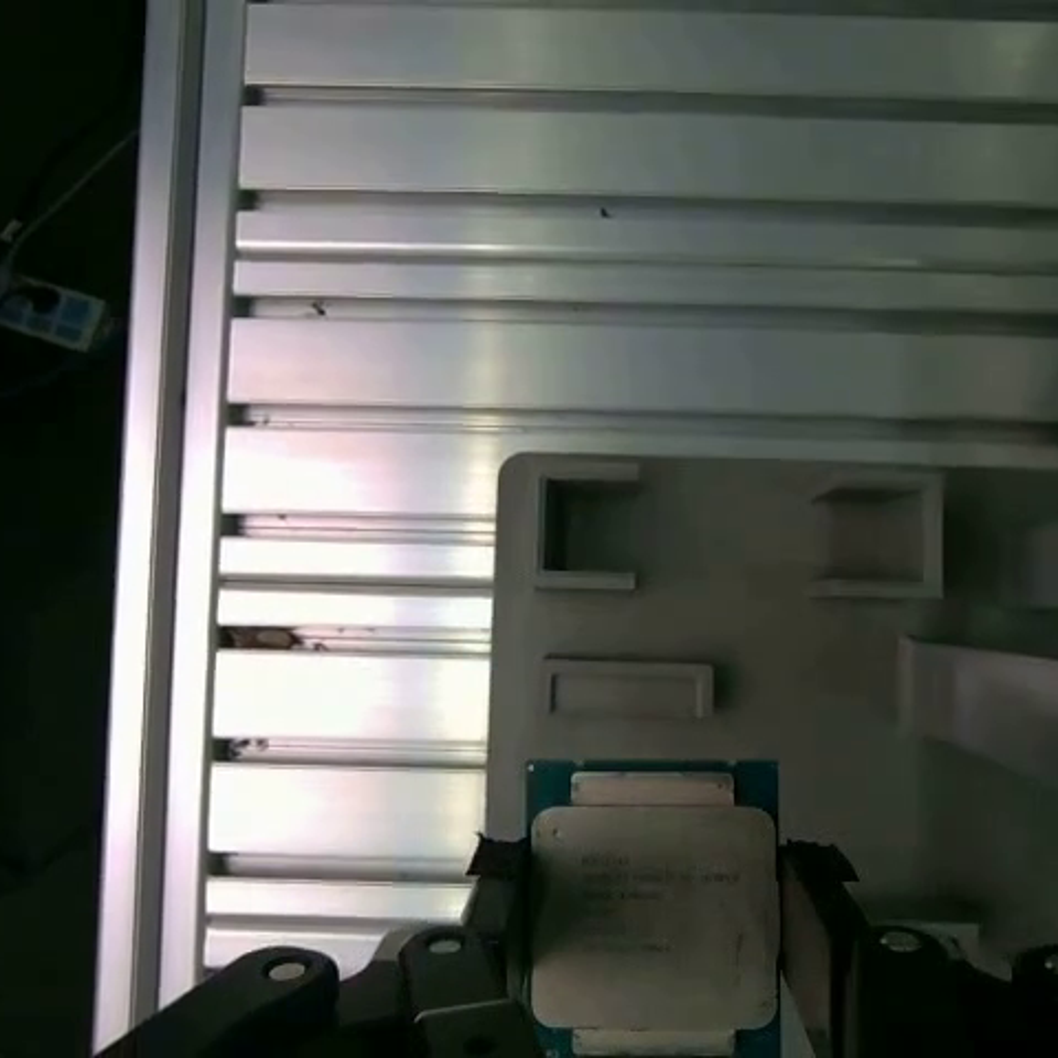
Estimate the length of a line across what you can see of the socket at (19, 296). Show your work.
Real span ≈ 7.1 cm
Edges: (9, 329), (26, 277)
Apparent span = √((26 - 9)² + (329 - 277)²) = 55 px
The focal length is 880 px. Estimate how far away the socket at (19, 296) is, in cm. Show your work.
Depth = focal length · real span / apparent span = 880 · 7.1 / 55 = 113.6 cm
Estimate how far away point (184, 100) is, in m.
0.318
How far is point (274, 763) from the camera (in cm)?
30.6
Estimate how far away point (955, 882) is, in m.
0.297
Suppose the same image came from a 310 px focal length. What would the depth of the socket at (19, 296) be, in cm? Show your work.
Depth = focal length · real span / apparent span = 310 · 7.1 / 55 = 40.0 cm
